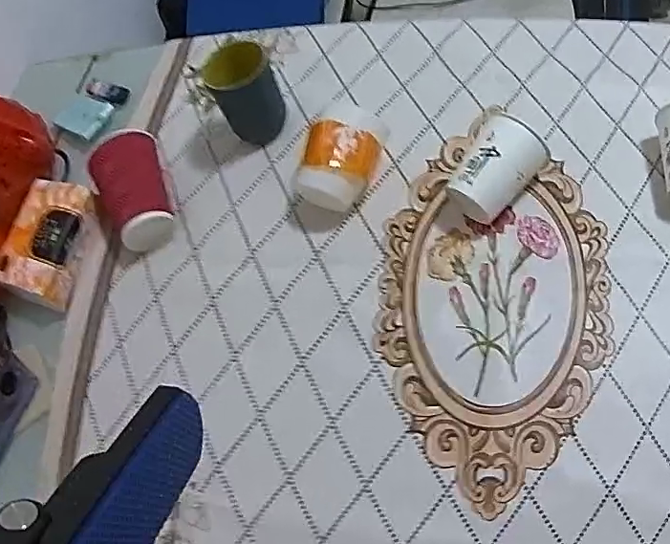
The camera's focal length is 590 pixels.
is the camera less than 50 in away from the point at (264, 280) yep
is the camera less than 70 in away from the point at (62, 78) yep
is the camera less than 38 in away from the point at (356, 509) yep
